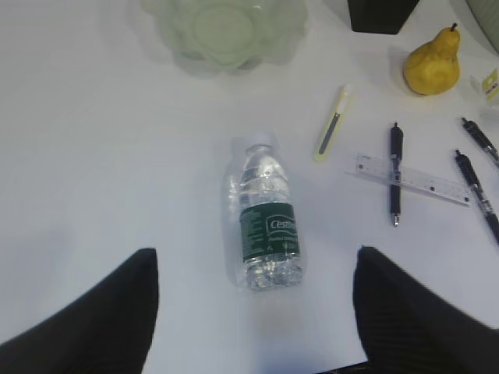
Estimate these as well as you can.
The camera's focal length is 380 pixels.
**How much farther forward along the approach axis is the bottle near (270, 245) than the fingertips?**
The bottle near (270, 245) is 23.5 centimetres ahead.

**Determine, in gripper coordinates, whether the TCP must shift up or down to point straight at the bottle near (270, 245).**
Move the gripper down.

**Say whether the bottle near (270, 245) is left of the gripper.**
No.

